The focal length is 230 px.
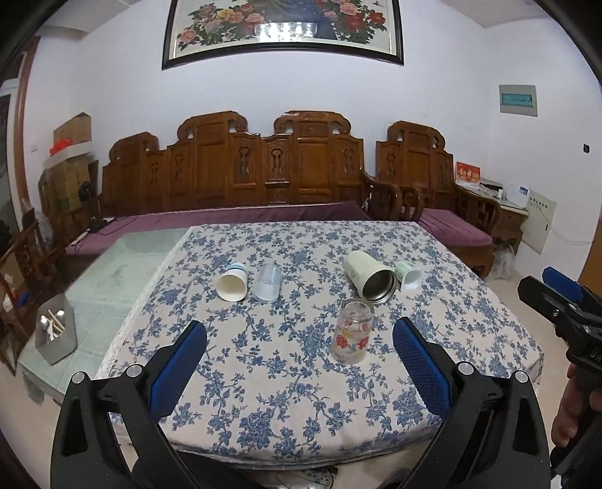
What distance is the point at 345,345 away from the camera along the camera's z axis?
341 mm

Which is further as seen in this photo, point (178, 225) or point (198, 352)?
point (178, 225)

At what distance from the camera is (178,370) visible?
7.8cm

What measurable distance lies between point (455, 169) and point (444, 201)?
308mm

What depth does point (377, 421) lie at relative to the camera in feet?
0.860

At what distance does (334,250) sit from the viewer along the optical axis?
0.720m

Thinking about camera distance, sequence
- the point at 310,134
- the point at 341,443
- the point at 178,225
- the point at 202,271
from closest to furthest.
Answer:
the point at 341,443 → the point at 202,271 → the point at 178,225 → the point at 310,134

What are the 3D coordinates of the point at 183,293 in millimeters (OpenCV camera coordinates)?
(-293, 96, 518)

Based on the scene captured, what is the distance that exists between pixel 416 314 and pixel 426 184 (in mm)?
1462

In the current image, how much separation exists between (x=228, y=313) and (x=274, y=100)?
4.813 ft

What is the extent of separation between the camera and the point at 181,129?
132.7cm

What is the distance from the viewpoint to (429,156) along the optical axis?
1477mm

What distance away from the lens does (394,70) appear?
121.9 cm

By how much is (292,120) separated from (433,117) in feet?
3.710

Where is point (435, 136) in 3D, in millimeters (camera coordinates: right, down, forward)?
(1060, -938, 1425)

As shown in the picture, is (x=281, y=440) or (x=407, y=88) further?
(x=407, y=88)

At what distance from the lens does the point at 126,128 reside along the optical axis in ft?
4.139

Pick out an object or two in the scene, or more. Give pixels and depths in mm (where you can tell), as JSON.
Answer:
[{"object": "floral tablecloth", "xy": [286, 376], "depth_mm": 341}, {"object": "glass cup", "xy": [352, 333]}]
